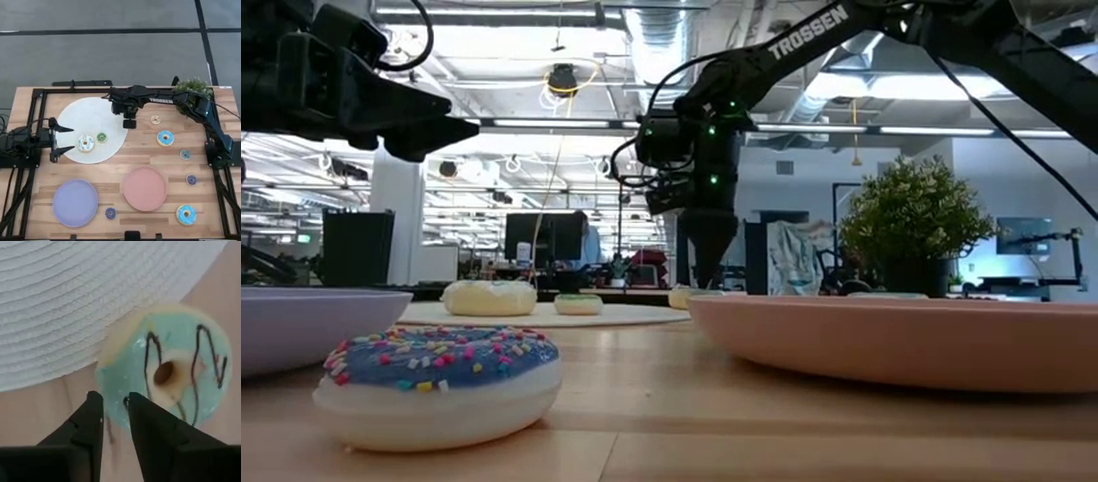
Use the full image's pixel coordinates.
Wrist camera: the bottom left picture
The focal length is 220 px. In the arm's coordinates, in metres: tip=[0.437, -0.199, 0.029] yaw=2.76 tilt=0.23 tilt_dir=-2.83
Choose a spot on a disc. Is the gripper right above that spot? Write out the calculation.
Disc: at (14, 308)
Going straight down, the gripper lands at: (111, 391)
Offset right in the image ≈ -0.051 m
Offset up in the image ≈ 0.045 m
Image right, in the arm's axes = (cos(yaw), sin(yaw)) = (cos(2.76), sin(2.76)) = (-0.928, 0.372)
Image up, in the arm's axes = (-sin(yaw), cos(yaw)) = (-0.372, -0.928)
Move = offset right × image right + offset up × image up = -0.051 × (-0.928, 0.372) + 0.045 × (-0.372, -0.928) = (0.031, -0.061) m
Target = tip + move = (0.437, -0.199) + (0.031, -0.061) = (0.468, -0.260) m
Length of the move = √(0.031² + (-0.061)²) = 0.068 m
Lined up (within 0.02 m)? 0.068 ≥ 0.02, so no
